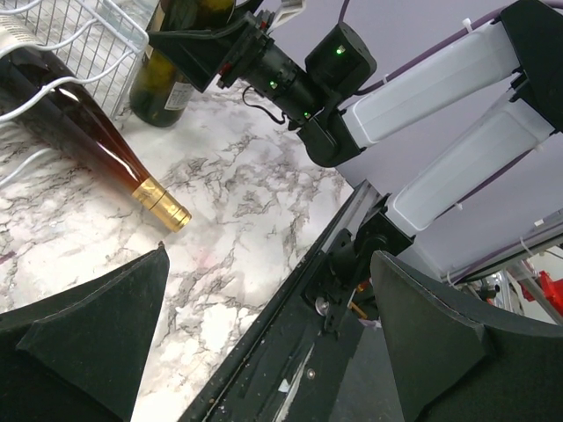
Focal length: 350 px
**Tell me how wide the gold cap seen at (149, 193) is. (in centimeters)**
2.6 cm

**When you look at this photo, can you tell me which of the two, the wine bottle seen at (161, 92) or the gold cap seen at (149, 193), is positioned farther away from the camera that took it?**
the wine bottle

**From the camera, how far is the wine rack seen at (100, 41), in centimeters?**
50.1 cm

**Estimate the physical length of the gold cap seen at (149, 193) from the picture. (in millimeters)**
61 mm

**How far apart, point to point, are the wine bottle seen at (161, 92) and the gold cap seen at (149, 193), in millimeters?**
157 mm

